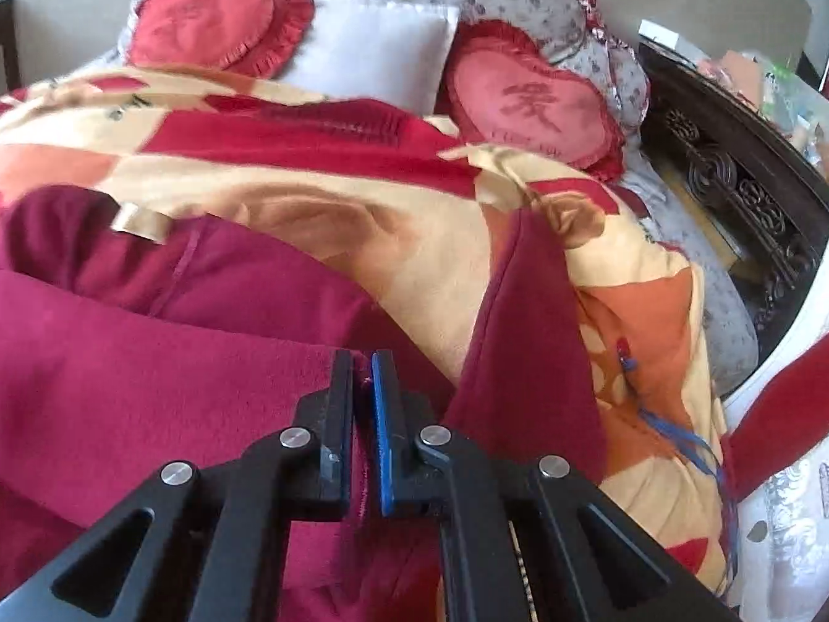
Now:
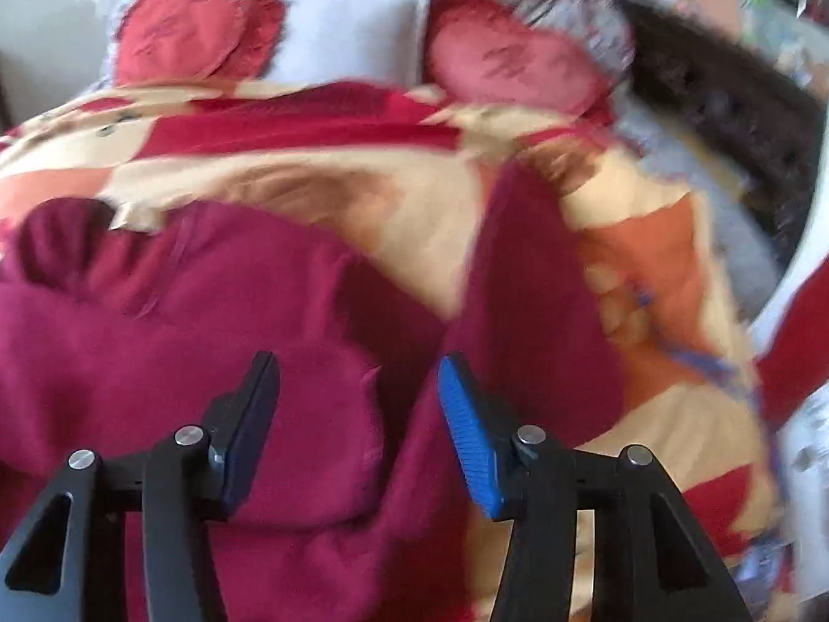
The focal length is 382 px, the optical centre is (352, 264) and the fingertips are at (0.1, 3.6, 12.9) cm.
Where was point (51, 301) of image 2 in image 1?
[38, 294]
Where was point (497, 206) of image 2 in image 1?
[509, 258]
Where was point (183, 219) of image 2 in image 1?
[190, 233]
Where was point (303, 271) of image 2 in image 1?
[312, 312]
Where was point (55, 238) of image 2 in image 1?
[48, 229]
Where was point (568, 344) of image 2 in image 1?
[556, 403]
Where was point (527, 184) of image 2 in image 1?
[538, 237]
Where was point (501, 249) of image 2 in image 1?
[508, 303]
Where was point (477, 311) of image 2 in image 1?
[482, 370]
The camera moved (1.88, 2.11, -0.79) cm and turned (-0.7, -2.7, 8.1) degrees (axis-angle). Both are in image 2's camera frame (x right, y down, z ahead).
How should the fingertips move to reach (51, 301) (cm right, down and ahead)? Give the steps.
Same point in image 1: (38, 294)
Lens distortion: too large to triangulate
Depth ~ 20.6 cm
Right of the camera ~ -21.1 cm
Down from the camera ~ 2.5 cm
From the fingertips = (right, down, depth) - fingertips = (-21.1, 2.5, 20.6) - (0.1, 3.6, 12.9) = (-21.2, -1.1, 7.7) cm
Between the fingers? no
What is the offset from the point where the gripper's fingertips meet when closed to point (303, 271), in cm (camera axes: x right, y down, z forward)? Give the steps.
Same point in image 1: (312, 312)
Lens distortion: small
With the camera's turn undone = (312, 312) rotated by (0.7, 2.7, -8.1) degrees = (337, 311)
Shift in y = 311 - 271 = 40 px
Pixels from centre = 311 - 264 = 47 px
Depth = (focal length * move down - pixels from centre * move ahead) / shift = (382 * 2.11 - 47 * (-0.79)) / 40 = (806.02 - (-37.13)) / 40 = 843.15 / 40 = 21.1 cm
Right of the camera = (x - centre x) * depth / focal length = (303 - 352) * 21.1 / 382 = -2.7 cm
Down from the camera = (y - centre y) * depth / focal length = (271 - 264) * 21.1 / 382 = 0.4 cm
From the fingertips = (right, down, depth) - fingertips = (-2.7, 0.4, 21.1) - (0.1, 3.6, 12.9) = (-2.8, -3.2, 8.2) cm
Between the fingers? no
